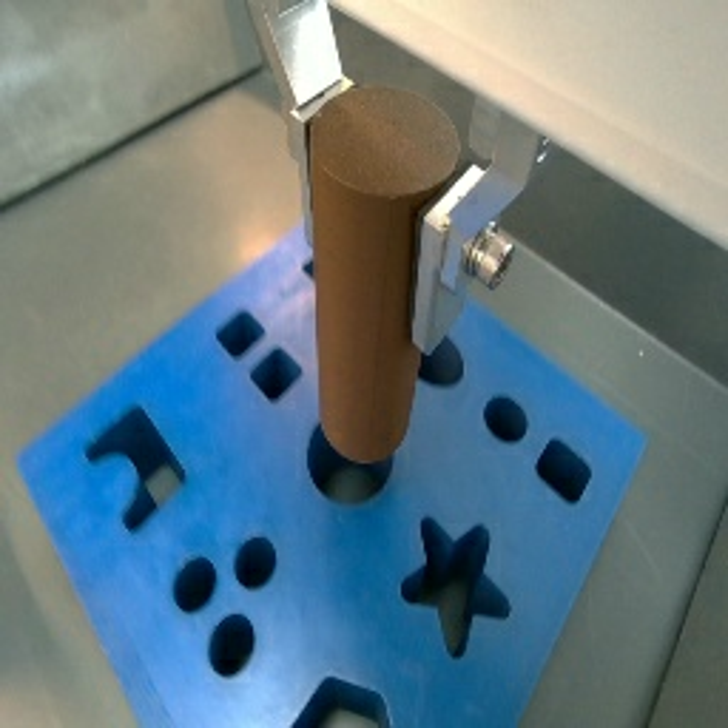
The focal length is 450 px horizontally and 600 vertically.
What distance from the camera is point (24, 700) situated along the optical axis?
21.3 centimetres

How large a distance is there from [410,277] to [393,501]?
0.356 ft

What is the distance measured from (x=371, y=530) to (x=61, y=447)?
0.159 metres

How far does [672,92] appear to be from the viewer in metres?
0.063

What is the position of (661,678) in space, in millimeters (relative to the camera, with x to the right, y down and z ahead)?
(150, 116, 216)

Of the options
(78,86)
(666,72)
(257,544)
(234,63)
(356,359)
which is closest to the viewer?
(666,72)

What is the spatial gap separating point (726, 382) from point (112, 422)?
387 millimetres

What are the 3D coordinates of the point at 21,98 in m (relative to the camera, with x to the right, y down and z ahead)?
(-0.307, -0.183, 0.403)

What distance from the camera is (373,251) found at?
4.51 inches

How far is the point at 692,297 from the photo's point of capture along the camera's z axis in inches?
11.69

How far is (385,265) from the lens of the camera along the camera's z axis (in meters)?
0.117

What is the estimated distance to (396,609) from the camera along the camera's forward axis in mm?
185

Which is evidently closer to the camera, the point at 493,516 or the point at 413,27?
the point at 413,27

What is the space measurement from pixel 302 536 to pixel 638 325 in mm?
279

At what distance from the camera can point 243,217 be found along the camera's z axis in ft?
1.300

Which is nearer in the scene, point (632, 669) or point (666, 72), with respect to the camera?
point (666, 72)

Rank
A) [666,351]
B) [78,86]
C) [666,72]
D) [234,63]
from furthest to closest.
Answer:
[234,63], [78,86], [666,351], [666,72]

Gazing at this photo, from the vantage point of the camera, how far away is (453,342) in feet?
0.842

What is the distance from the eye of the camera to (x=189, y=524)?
203mm

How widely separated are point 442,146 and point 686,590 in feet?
0.787

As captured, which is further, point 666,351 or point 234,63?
point 234,63

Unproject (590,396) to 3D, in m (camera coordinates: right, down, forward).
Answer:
(0.126, 0.013, 0.238)

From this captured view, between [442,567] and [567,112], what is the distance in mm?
178
